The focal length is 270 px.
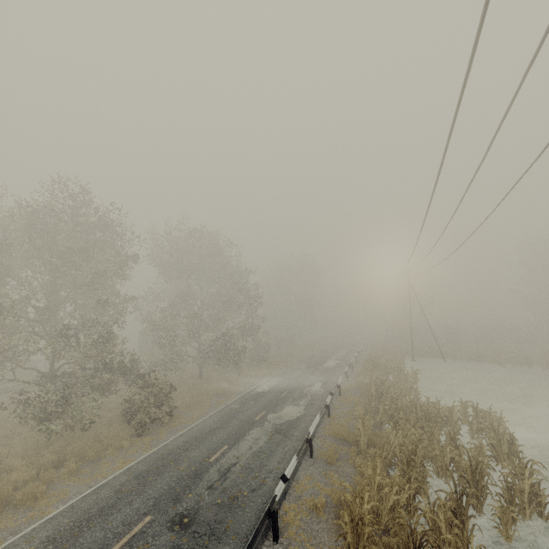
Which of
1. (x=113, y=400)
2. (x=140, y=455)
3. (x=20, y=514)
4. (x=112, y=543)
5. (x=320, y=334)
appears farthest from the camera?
(x=320, y=334)

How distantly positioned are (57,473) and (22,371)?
1049 inches

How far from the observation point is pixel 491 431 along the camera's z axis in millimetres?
12258

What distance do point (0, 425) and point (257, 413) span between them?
1735 cm

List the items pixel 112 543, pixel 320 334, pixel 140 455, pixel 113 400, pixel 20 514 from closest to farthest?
pixel 112 543 < pixel 20 514 < pixel 140 455 < pixel 113 400 < pixel 320 334

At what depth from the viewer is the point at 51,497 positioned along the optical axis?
35.2 ft

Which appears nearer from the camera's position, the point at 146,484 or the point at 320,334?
the point at 146,484

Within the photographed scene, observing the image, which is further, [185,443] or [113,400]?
[113,400]

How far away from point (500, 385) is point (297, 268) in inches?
1336

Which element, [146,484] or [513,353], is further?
[513,353]

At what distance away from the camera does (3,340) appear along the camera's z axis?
1407cm

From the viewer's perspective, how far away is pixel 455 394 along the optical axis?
23281 mm

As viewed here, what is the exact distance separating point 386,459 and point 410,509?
3369 millimetres

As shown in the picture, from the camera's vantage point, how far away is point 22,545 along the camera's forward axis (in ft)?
26.8

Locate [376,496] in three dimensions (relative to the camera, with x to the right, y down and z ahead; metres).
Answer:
(3.46, 7.55, 9.34)

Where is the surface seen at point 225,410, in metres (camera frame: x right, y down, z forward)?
(-3.48, 9.58, 19.34)

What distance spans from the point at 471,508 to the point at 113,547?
1173 centimetres

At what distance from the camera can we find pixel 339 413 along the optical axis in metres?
18.3

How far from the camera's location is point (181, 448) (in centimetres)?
1388

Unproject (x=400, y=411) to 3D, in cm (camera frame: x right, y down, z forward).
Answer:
(719, 783, 1570)

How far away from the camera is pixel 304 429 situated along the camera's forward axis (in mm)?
15609

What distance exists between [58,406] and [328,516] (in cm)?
1452
